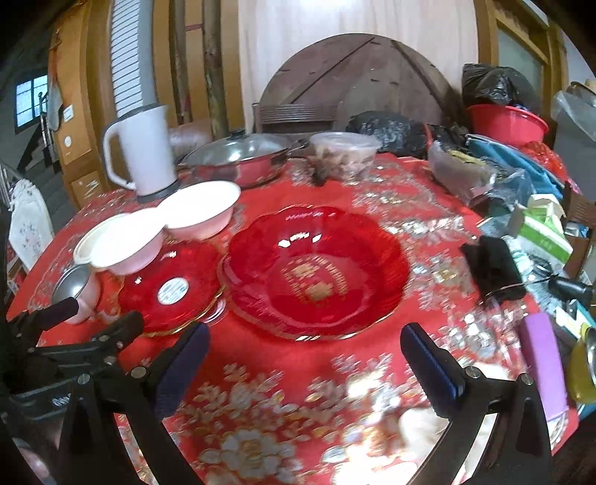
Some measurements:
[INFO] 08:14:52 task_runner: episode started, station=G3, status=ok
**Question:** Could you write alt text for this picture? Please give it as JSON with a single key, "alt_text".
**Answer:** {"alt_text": "Two black grippers reach over a cluttered table with a floral cloth, holding dishes, bowls, a lidded pan and plastic bags."}

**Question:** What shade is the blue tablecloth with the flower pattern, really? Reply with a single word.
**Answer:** Red

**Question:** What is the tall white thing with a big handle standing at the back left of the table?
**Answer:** It looks like an electric kettle or jug.

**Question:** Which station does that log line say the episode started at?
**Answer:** The log line gives the station as G3.

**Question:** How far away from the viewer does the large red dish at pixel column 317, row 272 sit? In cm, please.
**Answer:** about 28.7 centimetres

